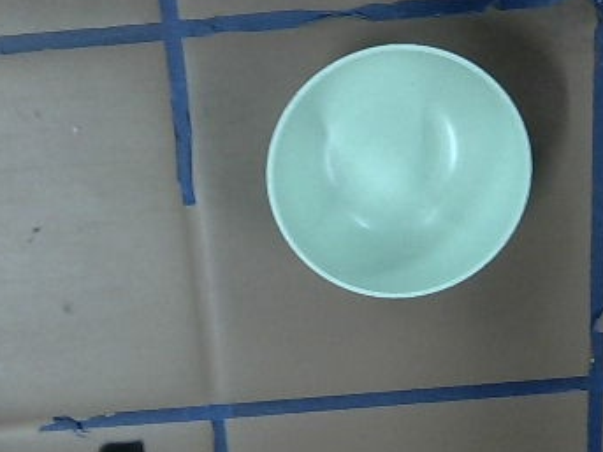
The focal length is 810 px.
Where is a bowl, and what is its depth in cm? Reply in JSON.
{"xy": [399, 153], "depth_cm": 43.8}
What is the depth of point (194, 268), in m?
0.472
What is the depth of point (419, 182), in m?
0.443
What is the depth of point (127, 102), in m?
0.445
